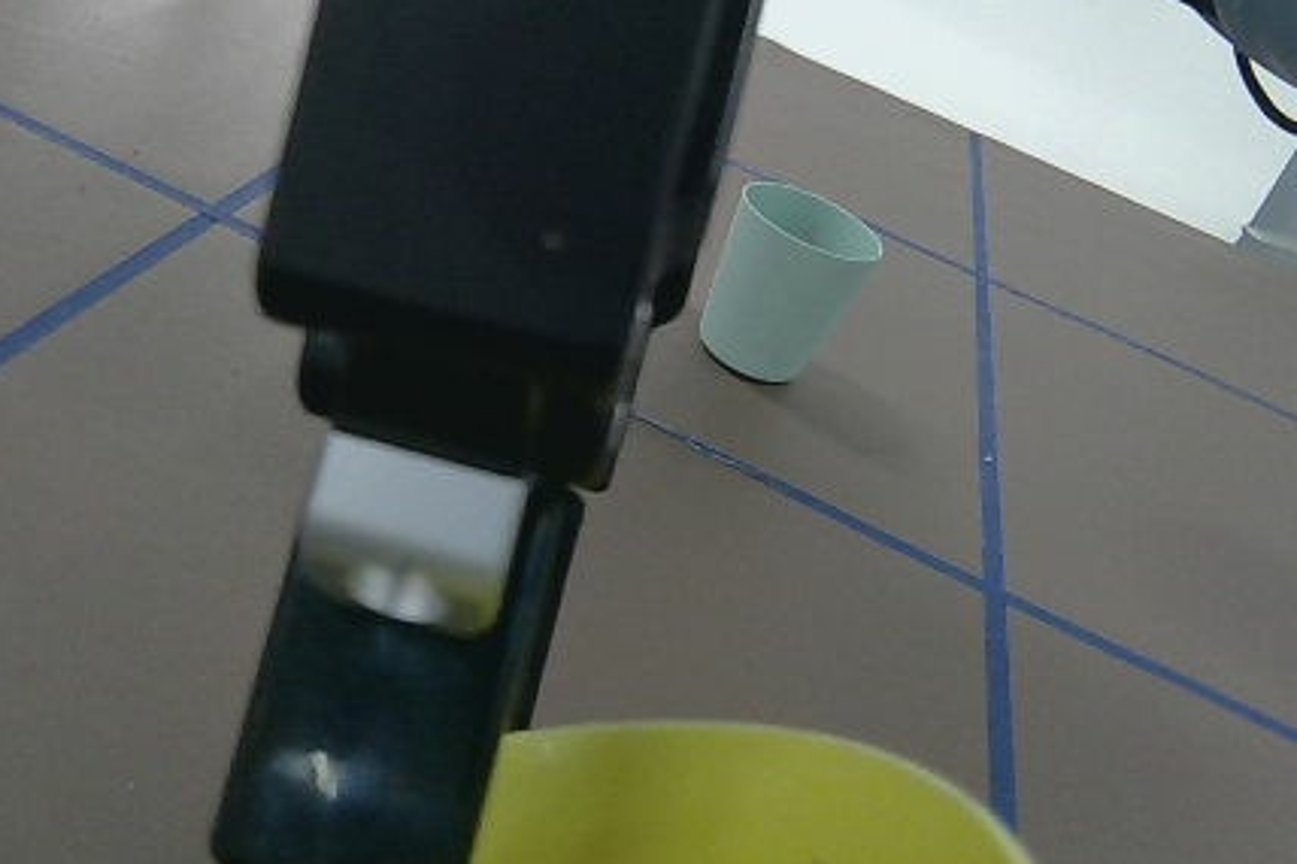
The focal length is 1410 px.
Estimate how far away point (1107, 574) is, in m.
0.69
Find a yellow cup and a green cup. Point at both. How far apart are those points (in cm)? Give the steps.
Yellow cup: pixel (637, 844), depth ≈ 16.5 cm
Green cup: pixel (801, 256), depth ≈ 69.8 cm
Offset across the image ≈ 14.1 cm
Depth offset = 69.8 - 16.5 = 53.3 cm
Distance = √(offset across the image² + depth offset²) = √(14.1² + 53.3²) = 55.1 cm
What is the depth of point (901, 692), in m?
0.55
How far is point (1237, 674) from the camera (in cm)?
65.3
